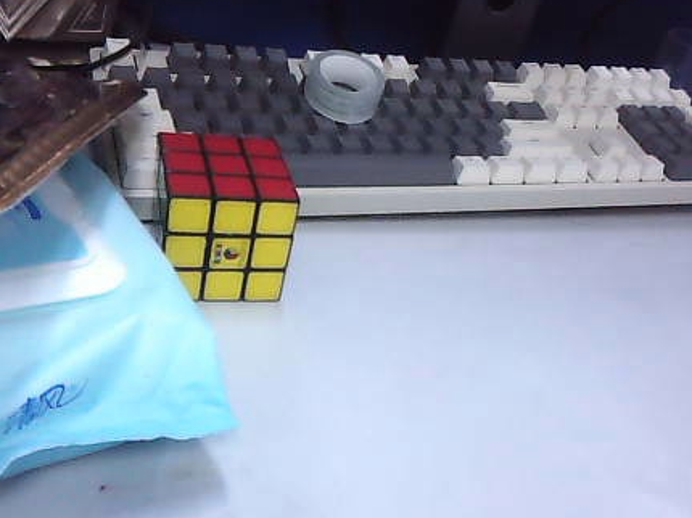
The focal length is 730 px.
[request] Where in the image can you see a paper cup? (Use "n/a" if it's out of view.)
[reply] n/a
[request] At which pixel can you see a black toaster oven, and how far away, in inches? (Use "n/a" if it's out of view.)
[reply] n/a
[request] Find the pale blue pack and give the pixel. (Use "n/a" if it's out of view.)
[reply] 13,377
